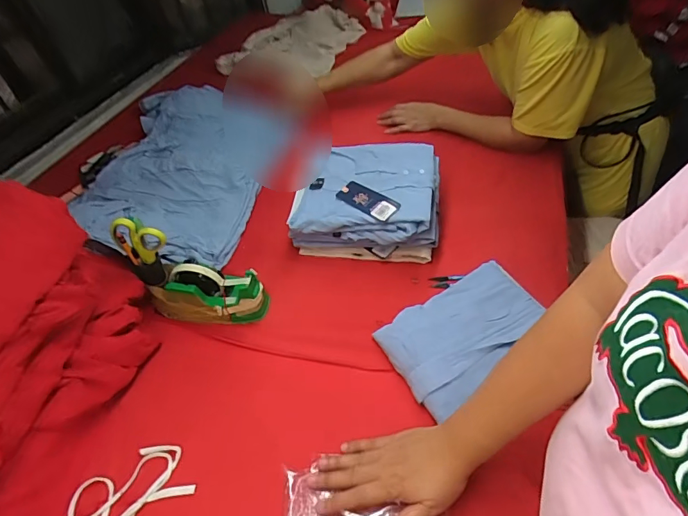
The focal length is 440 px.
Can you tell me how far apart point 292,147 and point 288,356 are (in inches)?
24.03

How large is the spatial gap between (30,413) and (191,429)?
18.4 cm

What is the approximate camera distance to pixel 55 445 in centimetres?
56.8

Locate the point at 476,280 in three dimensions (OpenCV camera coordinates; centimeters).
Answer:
(21.8, 3.7, 70.1)

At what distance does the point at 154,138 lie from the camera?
1050mm

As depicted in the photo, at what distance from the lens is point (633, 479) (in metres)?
0.252

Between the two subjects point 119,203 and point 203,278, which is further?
point 119,203

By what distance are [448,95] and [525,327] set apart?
0.760 m

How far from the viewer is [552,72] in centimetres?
79.7

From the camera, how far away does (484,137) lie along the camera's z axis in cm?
104.1

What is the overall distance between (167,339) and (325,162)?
43.0 cm

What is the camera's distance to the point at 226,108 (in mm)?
1120

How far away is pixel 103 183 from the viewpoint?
965 millimetres

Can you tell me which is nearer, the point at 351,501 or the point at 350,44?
the point at 351,501

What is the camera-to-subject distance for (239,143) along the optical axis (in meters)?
1.081

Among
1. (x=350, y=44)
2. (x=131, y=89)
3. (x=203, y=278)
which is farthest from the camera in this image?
(x=131, y=89)

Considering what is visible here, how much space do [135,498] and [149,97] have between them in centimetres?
101.3

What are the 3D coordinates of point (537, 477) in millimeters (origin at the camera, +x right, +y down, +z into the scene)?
(231, 261, 506)

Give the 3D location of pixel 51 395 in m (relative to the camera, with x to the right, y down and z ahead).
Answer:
(-0.363, 0.172, 0.572)

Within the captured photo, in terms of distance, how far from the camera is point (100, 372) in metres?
0.612

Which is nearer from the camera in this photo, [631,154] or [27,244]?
[27,244]

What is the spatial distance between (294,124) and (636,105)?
2.664 feet

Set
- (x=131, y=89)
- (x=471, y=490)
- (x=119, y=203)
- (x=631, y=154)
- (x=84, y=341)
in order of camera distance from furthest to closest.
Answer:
(x=131, y=89) > (x=631, y=154) > (x=119, y=203) > (x=84, y=341) > (x=471, y=490)
